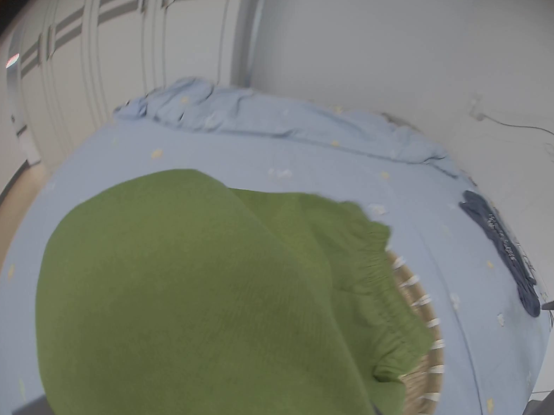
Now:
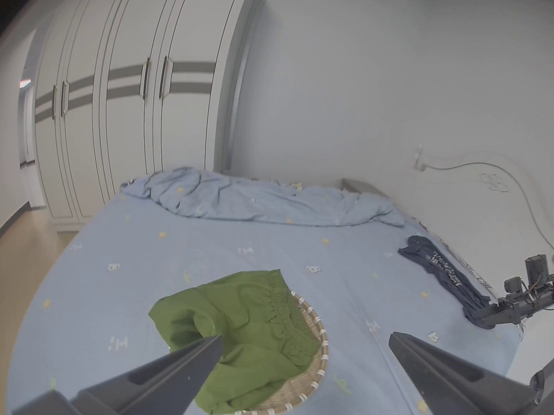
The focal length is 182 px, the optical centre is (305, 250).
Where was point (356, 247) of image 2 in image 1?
[419, 191]
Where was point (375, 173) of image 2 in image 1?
[420, 114]
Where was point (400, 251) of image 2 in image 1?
[462, 206]
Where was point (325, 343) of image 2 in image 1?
[436, 340]
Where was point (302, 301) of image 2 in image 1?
[399, 261]
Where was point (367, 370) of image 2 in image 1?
[451, 364]
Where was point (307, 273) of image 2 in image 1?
[372, 215]
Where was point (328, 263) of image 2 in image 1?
[394, 205]
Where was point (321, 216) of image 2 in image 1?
[375, 145]
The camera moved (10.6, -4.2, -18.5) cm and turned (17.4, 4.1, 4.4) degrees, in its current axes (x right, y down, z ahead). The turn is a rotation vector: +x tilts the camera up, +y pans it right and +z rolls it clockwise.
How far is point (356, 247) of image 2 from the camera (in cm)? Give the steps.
Same point in image 1: (419, 191)
Lens distortion: too large to triangulate
Depth by eye: about 77.3 cm
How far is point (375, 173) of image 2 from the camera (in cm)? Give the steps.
Same point in image 1: (420, 114)
Lens distortion: too large to triangulate
Depth by eye: about 192.5 cm
